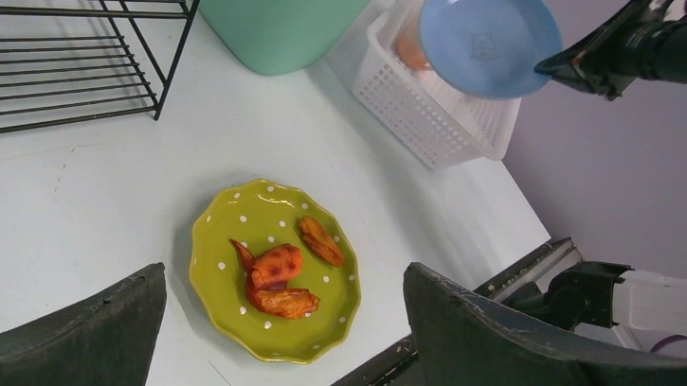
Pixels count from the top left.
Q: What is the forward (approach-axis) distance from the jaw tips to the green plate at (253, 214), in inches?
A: 8.2
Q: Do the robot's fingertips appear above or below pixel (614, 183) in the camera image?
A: below
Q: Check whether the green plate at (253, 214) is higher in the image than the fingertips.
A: yes
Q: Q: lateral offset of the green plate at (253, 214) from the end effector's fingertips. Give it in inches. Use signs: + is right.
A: -1.4
